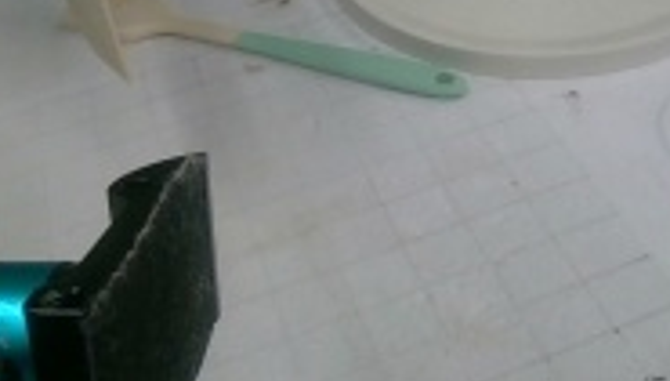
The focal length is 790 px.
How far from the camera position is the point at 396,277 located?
0.862 feet

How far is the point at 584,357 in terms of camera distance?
23.3 cm

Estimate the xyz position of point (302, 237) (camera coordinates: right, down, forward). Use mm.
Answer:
(-11, 17, 281)

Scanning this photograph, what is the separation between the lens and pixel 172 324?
9.0 centimetres

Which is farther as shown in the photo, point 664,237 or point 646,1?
point 646,1

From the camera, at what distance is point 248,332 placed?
0.259m

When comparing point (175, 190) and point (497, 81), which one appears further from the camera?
point (497, 81)

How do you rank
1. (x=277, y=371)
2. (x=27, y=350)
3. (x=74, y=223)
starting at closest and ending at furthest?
1. (x=27, y=350)
2. (x=277, y=371)
3. (x=74, y=223)

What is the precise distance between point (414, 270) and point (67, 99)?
0.184 m

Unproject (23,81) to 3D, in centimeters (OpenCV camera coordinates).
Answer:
(-14.4, -5.0, 37.0)

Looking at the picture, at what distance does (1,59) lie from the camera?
383 mm

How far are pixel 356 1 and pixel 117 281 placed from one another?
293 mm

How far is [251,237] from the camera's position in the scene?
0.934 feet

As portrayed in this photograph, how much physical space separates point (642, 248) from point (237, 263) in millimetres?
138

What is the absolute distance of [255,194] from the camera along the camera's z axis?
299 millimetres

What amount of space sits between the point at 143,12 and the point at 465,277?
21.6 centimetres

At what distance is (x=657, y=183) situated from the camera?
0.892 feet

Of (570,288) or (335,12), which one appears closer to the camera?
(570,288)

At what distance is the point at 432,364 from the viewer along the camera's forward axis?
24.0cm

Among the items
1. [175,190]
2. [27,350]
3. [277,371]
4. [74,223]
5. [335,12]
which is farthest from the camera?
[335,12]

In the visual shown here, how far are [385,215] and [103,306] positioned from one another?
21.3cm

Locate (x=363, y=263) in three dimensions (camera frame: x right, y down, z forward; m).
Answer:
(0.010, 0.025, 0.269)
